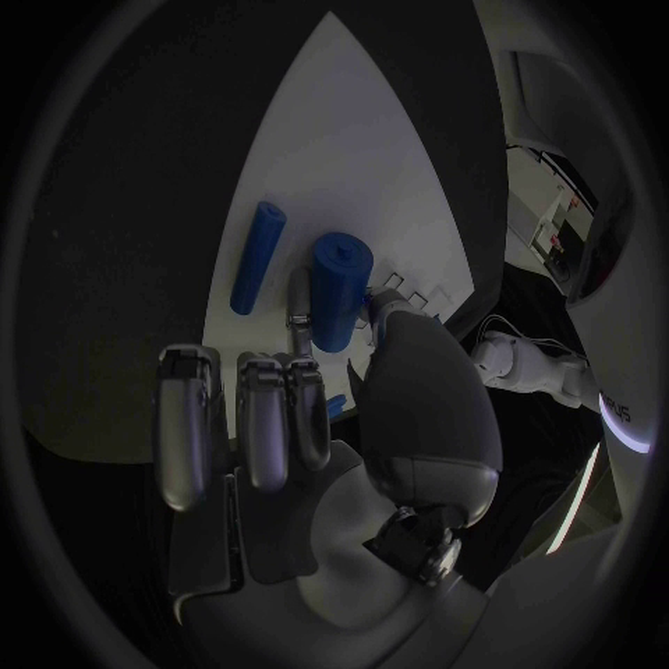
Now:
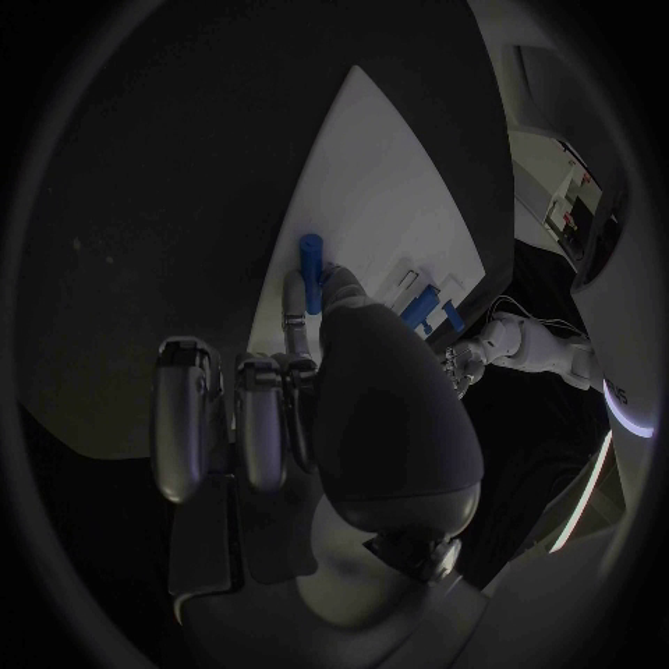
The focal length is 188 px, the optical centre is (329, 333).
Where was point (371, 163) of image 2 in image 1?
[347, 130]
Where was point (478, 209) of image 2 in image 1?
[471, 213]
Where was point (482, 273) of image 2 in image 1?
[472, 289]
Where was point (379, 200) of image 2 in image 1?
[358, 178]
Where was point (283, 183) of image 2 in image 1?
[237, 145]
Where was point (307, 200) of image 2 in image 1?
[265, 167]
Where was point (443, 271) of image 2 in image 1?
[433, 281]
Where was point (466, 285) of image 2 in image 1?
[454, 299]
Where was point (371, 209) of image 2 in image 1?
[347, 189]
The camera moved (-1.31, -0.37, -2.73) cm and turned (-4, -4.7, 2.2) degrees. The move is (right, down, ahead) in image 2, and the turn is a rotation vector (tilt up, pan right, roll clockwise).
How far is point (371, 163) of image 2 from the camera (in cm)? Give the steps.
Match in image 1: (347, 130)
Lens distortion: too large to triangulate
Estimated depth ≈ 9.0 cm
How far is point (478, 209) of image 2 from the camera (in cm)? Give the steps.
Match in image 1: (471, 213)
Lens distortion: too large to triangulate
Estimated depth ≈ 15.4 cm
